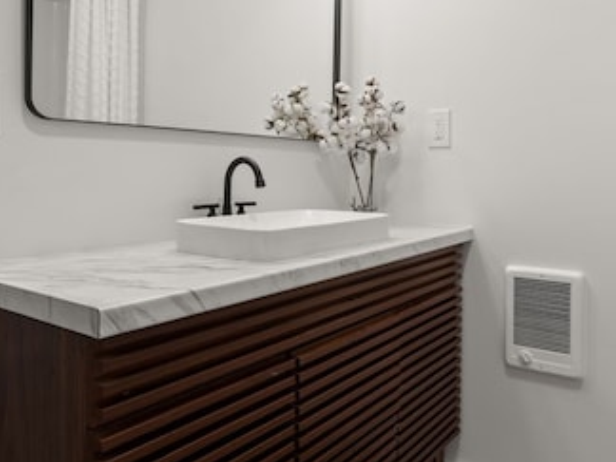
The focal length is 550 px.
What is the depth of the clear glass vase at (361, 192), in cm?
201.4
